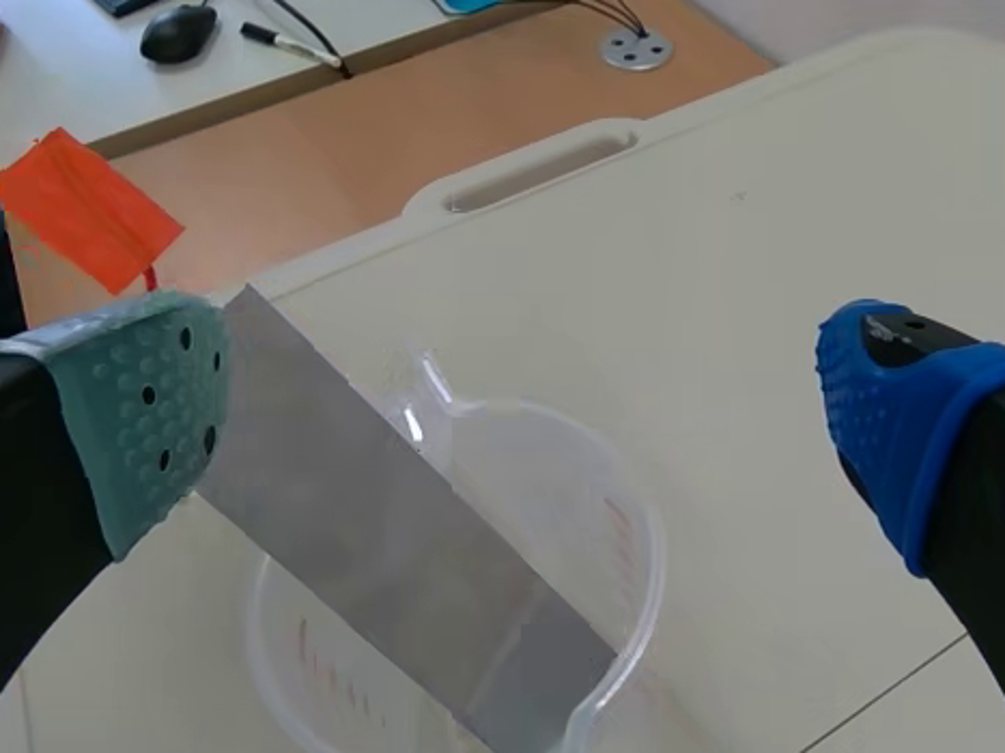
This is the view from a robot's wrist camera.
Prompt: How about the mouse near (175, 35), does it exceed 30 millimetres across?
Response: Yes.

